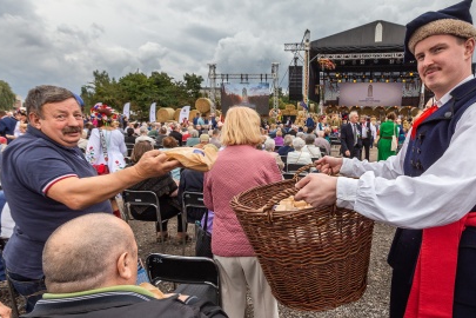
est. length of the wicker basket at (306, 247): 0.51 m
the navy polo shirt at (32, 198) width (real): 0.54 m
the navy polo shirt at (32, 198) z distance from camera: 1.44 m
